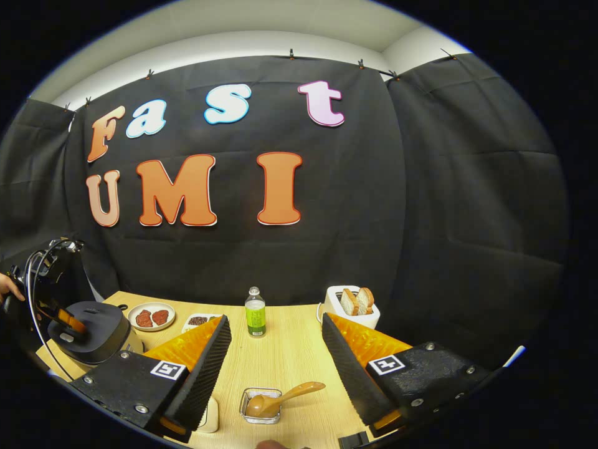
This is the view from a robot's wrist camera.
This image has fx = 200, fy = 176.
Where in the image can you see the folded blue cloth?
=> Not in this picture
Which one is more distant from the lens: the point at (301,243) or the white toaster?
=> point at (301,243)
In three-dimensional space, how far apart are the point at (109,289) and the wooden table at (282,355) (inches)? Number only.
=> 39
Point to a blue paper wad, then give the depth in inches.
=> Not in the image
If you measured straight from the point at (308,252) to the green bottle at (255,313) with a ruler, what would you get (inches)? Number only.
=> 14
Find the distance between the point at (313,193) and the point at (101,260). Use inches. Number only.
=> 43
